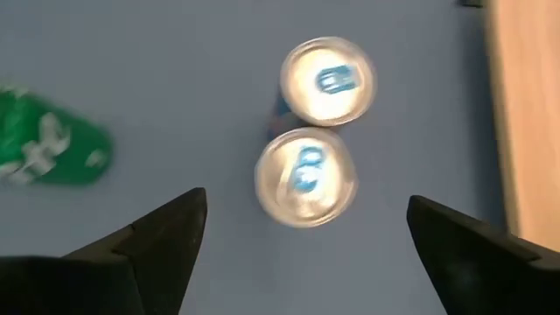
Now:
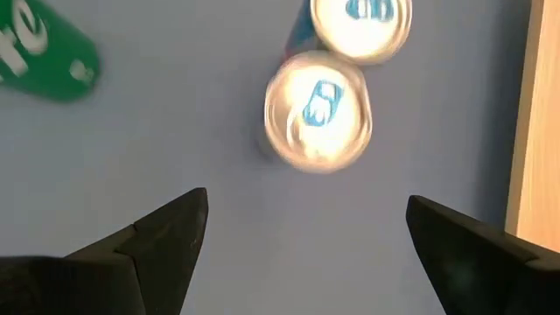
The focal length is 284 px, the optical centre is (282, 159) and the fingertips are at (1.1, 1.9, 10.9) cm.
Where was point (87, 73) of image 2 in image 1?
[100, 160]
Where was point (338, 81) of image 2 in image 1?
[318, 147]
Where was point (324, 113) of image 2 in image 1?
[310, 176]
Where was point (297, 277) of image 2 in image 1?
out of view
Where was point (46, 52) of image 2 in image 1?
[68, 149]
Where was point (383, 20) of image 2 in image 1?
[349, 87]
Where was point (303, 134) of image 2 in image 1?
[292, 196]
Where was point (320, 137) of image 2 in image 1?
[309, 196]
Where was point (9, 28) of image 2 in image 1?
[35, 142]
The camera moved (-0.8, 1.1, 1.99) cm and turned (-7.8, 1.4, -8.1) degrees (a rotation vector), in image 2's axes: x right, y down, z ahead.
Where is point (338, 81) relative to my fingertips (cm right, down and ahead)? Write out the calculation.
Same point in image 1: (318, 147)
Lens distortion: small
Corrected for the turn = (318, 147) rotated by (7.8, -1.4, 8.1) degrees = (316, 113)
Shift in y = 113 - 81 = 32 px
Pixels from centre = 113 - 159 = -46 px
Depth = (focal length * move down - pixels from centre * move ahead) / shift = (284 * 1.1 - (-46) * 1.99) / 32 = (312.4 - (-91.54)) / 32 = 403.94 / 32 = 12.6 cm
Right of the camera = (x - centre x) * depth / focal length = (338 - 282) * 12.6 / 284 = 2.5 cm
Down from the camera = (y - centre y) * depth / focal length = (81 - 159) * 12.6 / 284 = -3.5 cm
Offset = (right, down, depth) - fingertips = (2.5, -3.5, 12.6) - (1.1, 1.9, 10.9) = (1.4, -5.4, 1.7) cm
If I closed now, would that point be between the fingertips? no
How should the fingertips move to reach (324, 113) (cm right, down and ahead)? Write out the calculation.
Same point in image 1: (310, 176)
Lens distortion: small
Corrected for the turn = (310, 176) rotated by (7.8, -1.4, 8.1) degrees = (303, 141)
Shift in y = 141 - 113 = 28 px
Pixels from centre = 141 - 159 = -18 px
Depth = (focal length * move down - pixels from centre * move ahead) / shift = (284 * 1.1 - (-18) * 1.99) / 28 = (312.4 - (-35.82)) / 28 = 348.22 / 28 = 12.4 cm
Right of the camera = (x - centre x) * depth / focal length = (324 - 282) * 12.4 / 284 = 1.8 cm
Down from the camera = (y - centre y) * depth / focal length = (113 - 159) * 12.4 / 284 = -2.0 cm
Offset = (right, down, depth) - fingertips = (1.8, -2.0, 12.4) - (1.1, 1.9, 10.9) = (0.7, -3.9, 1.5) cm
If I closed now, would that point be between the fingertips? no
